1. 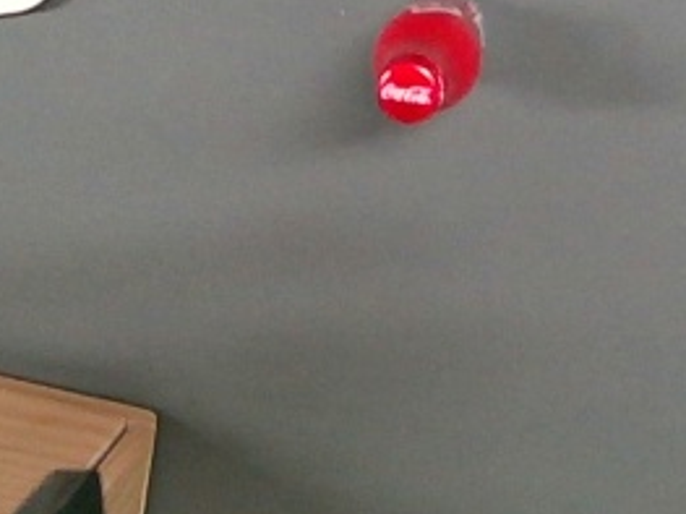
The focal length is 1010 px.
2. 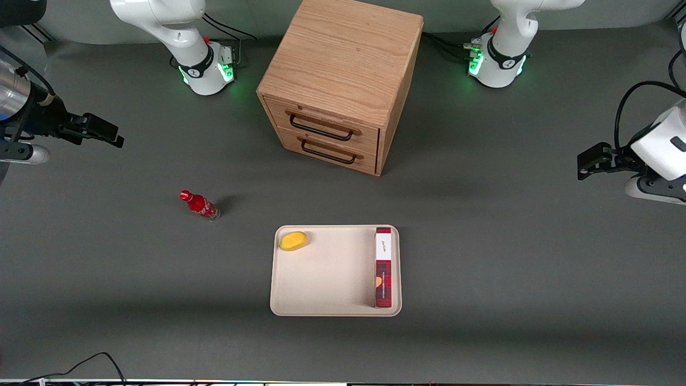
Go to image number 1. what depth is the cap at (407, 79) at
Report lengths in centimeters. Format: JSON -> {"value_cm": 42.7}
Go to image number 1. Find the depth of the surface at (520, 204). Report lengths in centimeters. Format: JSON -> {"value_cm": 60.5}
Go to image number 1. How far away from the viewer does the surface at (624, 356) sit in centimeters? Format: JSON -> {"value_cm": 63.1}
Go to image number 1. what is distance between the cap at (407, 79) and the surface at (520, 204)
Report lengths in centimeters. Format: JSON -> {"value_cm": 20.1}
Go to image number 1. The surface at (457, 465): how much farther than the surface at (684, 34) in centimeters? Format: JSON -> {"value_cm": 12.2}
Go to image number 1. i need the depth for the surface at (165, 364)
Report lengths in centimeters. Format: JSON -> {"value_cm": 67.9}
